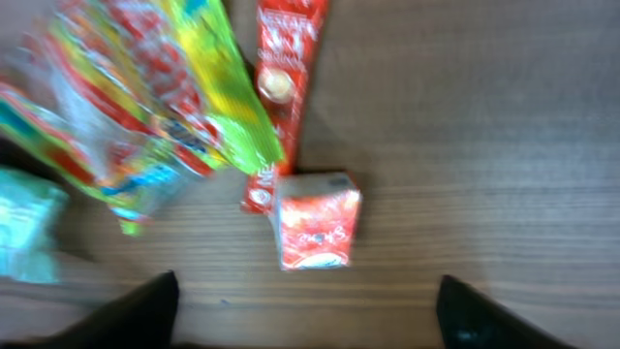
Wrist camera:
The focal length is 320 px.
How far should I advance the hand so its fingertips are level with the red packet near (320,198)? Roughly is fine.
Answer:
0.10 m.
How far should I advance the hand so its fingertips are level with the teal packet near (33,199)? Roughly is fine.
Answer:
0.12 m.
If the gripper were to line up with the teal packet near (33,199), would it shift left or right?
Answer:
Left.
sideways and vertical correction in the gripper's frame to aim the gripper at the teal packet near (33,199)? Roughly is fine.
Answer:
0.20 m to the left, then 0.04 m down.
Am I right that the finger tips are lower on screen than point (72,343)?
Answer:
No.
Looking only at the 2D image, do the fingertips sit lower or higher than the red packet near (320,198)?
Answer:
Lower.
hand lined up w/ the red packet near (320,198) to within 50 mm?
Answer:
Yes.
